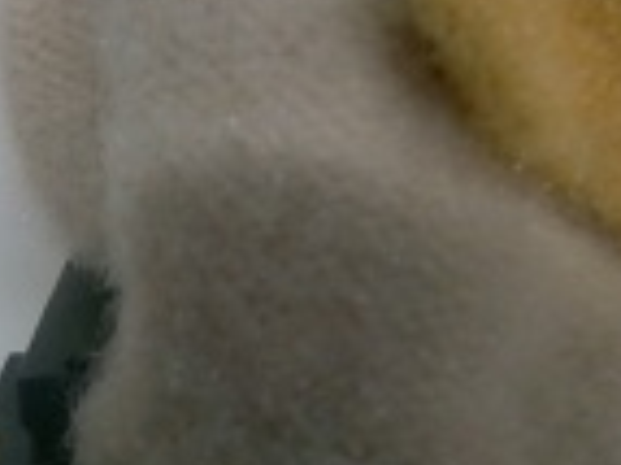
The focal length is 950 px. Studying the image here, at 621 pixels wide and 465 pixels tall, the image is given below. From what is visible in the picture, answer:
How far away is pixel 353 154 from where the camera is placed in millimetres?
66

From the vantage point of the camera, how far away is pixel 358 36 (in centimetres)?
6.9

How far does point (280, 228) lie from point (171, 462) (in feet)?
0.06

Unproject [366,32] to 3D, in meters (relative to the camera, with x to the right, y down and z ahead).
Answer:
(0.004, -0.014, 0.069)

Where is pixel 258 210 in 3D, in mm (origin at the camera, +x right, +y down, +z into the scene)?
(-4, -1, 66)

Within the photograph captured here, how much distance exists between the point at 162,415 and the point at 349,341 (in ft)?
0.05

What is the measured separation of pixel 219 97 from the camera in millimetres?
68

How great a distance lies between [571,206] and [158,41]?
3.2cm

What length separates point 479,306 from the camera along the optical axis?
0.214 feet

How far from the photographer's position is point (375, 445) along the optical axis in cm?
6.4

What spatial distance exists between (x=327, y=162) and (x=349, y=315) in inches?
0.41

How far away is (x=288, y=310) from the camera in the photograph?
0.215 feet

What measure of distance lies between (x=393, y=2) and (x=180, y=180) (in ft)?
0.07

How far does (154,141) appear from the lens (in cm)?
6.9

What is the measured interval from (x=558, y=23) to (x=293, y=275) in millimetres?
25

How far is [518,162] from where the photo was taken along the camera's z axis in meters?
0.07

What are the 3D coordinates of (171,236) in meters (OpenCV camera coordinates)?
(-0.010, 0.000, 0.068)

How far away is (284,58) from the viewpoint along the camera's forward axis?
6.8 cm
